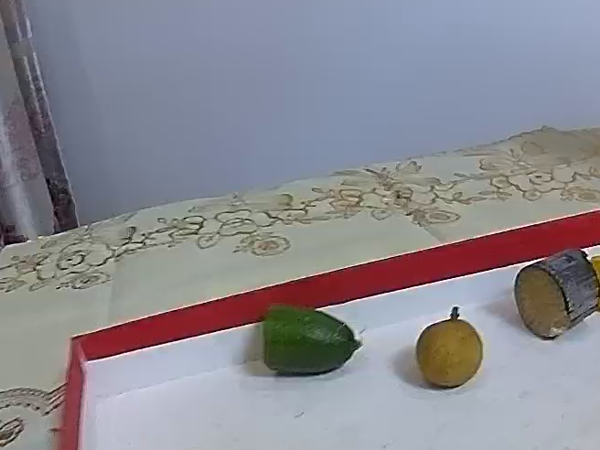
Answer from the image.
Would the small tan fruit seen at (451, 348) sit on the right once the photo is rotated through 180 degrees? Answer in JSON. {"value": "no"}
Does a leftward nudge carry the small tan fruit seen at (451, 348) toward the centre or away from the centre of the image? Answer in JSON. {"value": "toward the centre"}
